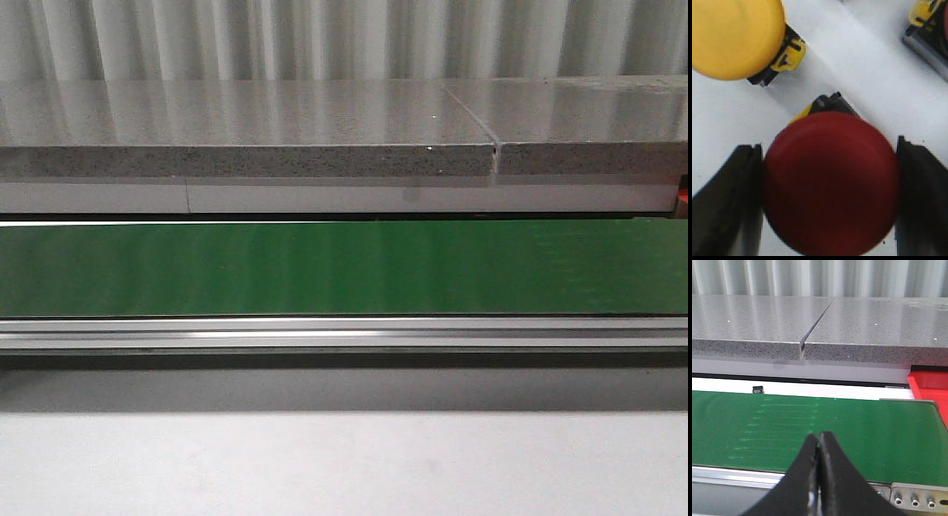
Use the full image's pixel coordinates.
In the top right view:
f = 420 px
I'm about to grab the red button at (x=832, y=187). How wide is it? roughly 1.5 in
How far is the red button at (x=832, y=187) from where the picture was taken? roughly 4.3 in
